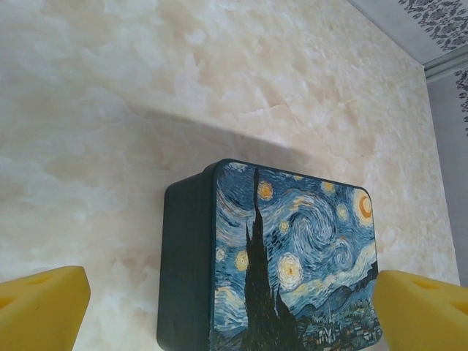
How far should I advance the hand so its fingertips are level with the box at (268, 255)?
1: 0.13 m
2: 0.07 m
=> 2: 0.07 m
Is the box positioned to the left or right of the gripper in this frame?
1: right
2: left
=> 1: right
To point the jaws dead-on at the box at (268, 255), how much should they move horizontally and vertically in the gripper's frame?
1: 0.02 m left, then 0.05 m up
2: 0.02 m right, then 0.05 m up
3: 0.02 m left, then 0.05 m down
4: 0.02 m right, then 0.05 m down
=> 4: 0.02 m right, then 0.05 m down
